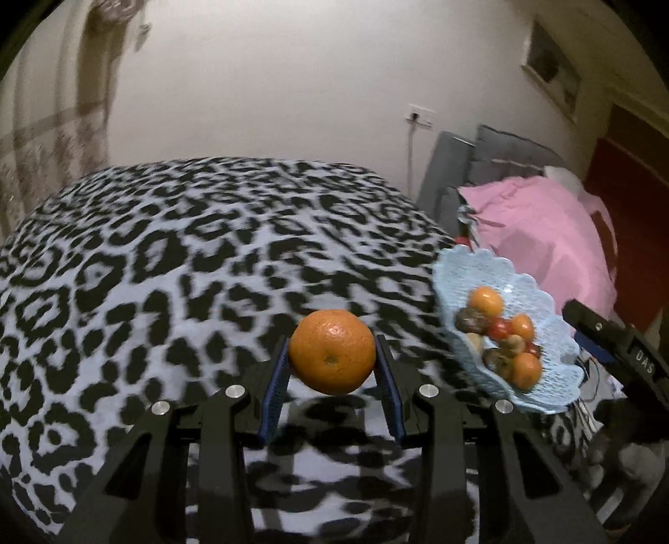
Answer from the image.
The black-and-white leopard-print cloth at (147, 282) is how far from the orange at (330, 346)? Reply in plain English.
My estimate is 204 millimeters.
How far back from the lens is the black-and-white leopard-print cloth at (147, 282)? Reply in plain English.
About 201 millimeters.
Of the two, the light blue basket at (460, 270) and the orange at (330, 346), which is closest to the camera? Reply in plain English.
The orange is nearer.
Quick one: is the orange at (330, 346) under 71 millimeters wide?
Yes.
